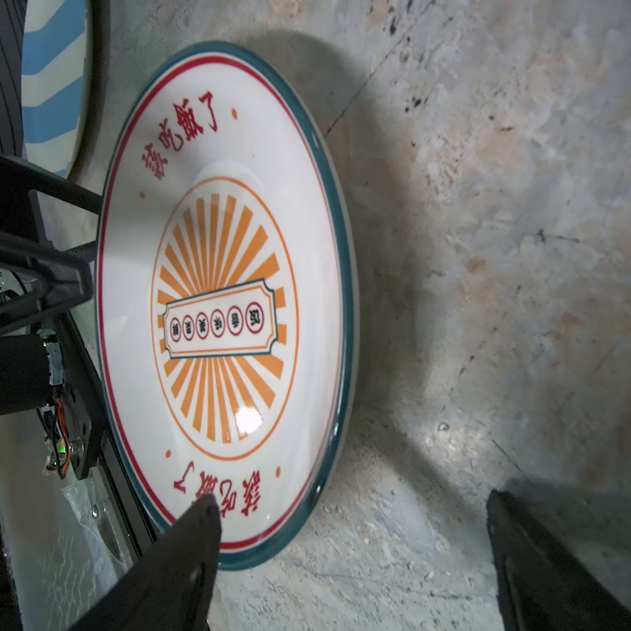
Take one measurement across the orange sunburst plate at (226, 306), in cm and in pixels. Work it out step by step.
Real span ≈ 17.9 cm
Edges: (204, 48), (250, 564)
Span in the image = √((250 − 204)² + (564 − 48)²) = 518 px
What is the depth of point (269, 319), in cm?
14.1
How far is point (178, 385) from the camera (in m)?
0.186
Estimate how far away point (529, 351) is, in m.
0.090
